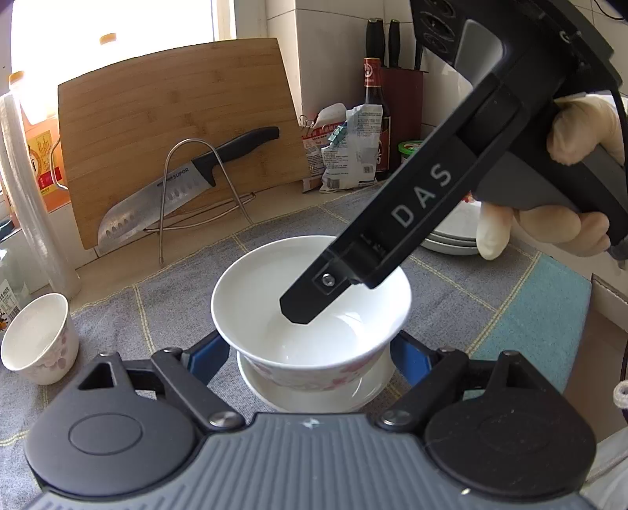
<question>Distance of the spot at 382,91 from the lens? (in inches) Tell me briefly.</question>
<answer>Looking through the camera, the spot at 382,91 is about 18.4in away.</answer>
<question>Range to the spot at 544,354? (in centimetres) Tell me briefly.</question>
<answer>Looking through the camera, the spot at 544,354 is about 21.0cm away.</answer>
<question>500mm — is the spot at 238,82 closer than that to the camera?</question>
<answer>yep</answer>
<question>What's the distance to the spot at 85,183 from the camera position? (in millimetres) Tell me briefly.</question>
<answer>The spot at 85,183 has a depth from the camera of 291mm.</answer>
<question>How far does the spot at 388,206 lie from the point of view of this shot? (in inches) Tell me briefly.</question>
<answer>Relative to the camera, the spot at 388,206 sits at a depth of 3.0in.</answer>
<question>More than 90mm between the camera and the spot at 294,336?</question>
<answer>yep</answer>
